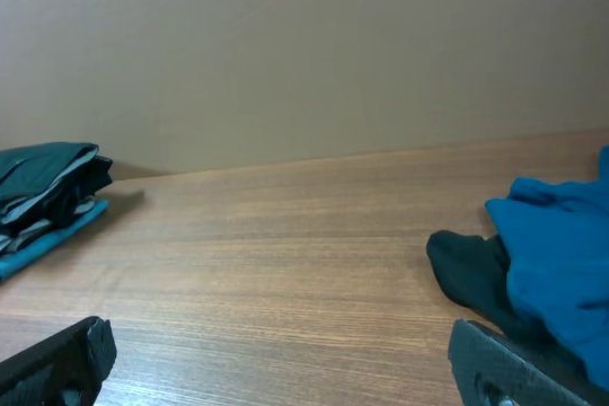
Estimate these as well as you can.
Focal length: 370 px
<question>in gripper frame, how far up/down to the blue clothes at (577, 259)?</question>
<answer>You'd move 9.7 cm down.</answer>
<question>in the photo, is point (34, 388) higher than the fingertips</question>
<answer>No.</answer>
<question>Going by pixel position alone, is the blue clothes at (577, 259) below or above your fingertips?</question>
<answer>The blue clothes at (577, 259) appears above the fingertips in the image.</answer>
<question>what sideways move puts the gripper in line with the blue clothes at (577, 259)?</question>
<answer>I'd say 24.4 cm right.</answer>
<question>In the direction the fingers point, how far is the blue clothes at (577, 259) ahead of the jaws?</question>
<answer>It's 18.3 cm.</answer>
